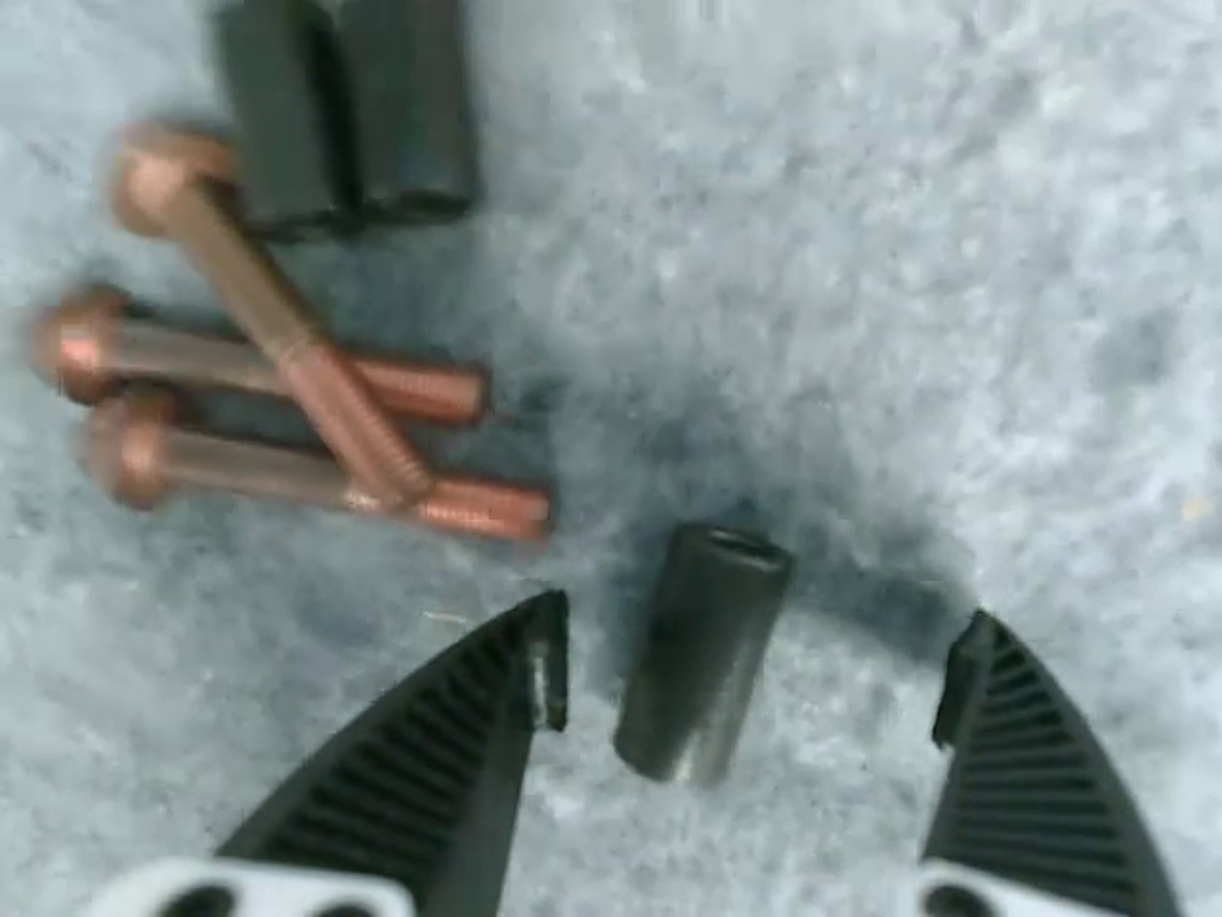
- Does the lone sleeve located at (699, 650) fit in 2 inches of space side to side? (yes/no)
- yes
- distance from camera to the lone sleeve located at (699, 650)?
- 4.6 inches
